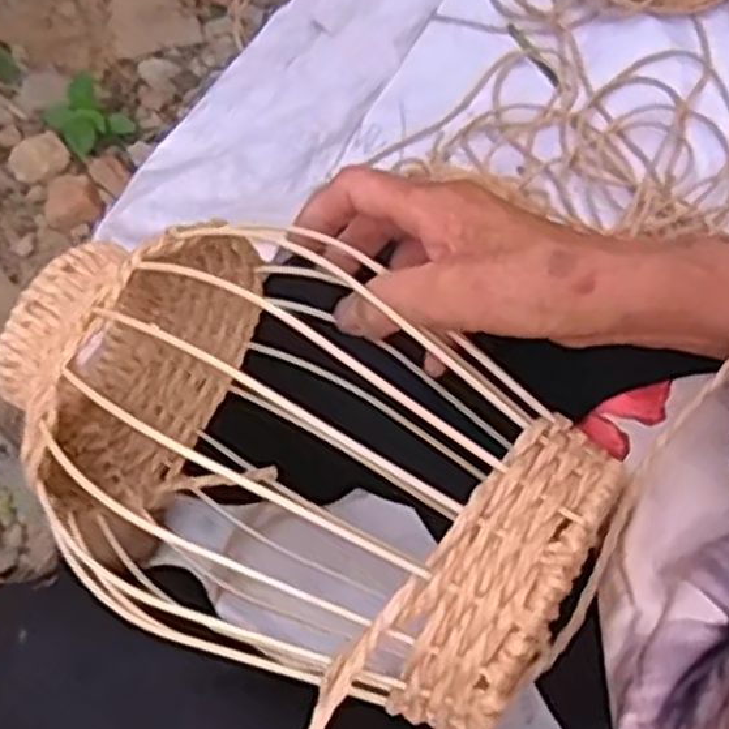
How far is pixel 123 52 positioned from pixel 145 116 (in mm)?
81

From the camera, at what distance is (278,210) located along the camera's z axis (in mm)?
1011

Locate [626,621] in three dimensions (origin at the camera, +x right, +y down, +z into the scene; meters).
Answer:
(0.103, 0.101, 0.392)

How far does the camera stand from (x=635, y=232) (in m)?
0.962

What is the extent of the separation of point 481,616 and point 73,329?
0.605 ft

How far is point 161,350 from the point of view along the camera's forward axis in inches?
19.51

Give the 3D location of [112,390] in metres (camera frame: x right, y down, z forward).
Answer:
(-0.122, 0.012, 0.488)

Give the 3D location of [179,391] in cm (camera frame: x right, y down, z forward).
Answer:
(-9.3, 1.3, 50.6)

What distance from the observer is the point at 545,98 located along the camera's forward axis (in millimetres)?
1070

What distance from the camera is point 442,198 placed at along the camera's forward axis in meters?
0.401

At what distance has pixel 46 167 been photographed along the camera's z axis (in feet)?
3.432

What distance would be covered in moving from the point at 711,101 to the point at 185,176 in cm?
56.2

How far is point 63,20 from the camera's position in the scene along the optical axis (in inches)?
44.16

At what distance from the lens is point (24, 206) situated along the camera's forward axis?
3.396 ft

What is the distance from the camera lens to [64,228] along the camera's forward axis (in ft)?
3.333

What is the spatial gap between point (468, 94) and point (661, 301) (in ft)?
2.418
